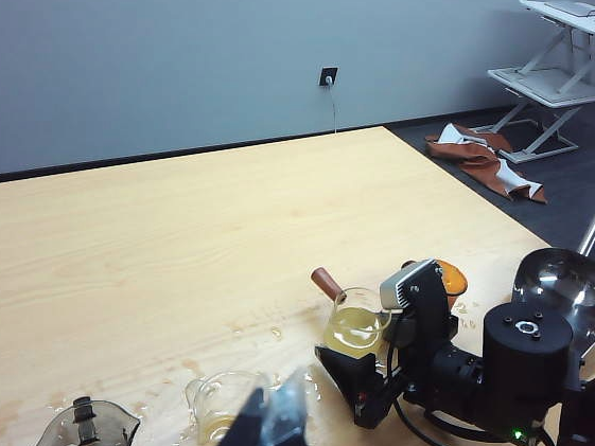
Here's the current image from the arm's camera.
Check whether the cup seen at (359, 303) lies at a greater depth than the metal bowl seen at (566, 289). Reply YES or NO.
NO.
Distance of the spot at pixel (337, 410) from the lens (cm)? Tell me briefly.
The distance between the lens and the spot at pixel (337, 410) is 45.5 cm.
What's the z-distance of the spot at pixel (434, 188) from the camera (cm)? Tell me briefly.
The spot at pixel (434, 188) has a depth from the camera of 82.2 cm.
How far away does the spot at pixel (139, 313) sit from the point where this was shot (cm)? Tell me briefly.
The distance from the camera to the spot at pixel (139, 313) is 50.7 cm.
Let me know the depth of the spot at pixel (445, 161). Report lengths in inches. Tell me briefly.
The camera sees the spot at pixel (445, 161) at a depth of 104.3 in.
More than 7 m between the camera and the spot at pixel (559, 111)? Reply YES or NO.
NO.
